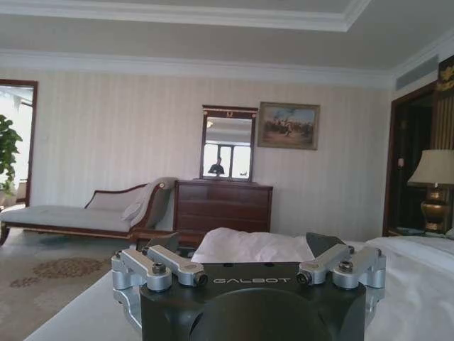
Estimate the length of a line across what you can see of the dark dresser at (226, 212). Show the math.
Physical span ≈ 111.4 cm
Endpoints: (174, 212), (270, 212)
Apparent span = 270 − 174 = 96 px
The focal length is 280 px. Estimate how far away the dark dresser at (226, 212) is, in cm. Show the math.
Distance = focal length × physical span ÷ apparent span = 280 × 111.4 ÷ 96 = 324.9 cm
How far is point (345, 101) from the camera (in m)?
3.691
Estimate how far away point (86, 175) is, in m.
3.727
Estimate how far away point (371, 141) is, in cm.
368.1
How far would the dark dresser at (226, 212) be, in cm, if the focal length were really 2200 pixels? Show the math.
Distance = focal length × physical span ÷ apparent span = 2200 × 111.4 ÷ 96 = 2552.9 cm
